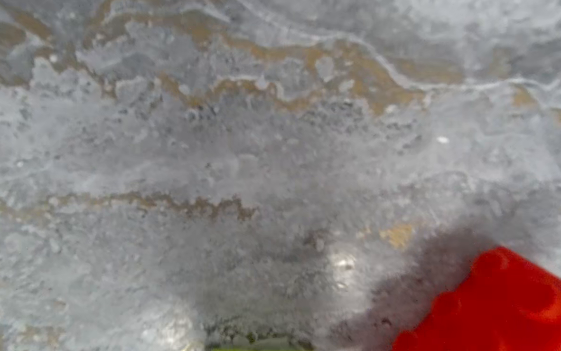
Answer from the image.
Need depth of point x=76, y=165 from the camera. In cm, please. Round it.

I'd say 8 cm.

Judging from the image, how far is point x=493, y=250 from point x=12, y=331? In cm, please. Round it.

The distance is about 15 cm.

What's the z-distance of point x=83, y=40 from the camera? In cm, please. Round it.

About 8 cm from the camera.

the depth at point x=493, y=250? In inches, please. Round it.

The depth is 4 in.

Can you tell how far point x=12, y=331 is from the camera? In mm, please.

Close to 91 mm.

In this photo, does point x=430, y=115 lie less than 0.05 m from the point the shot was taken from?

No

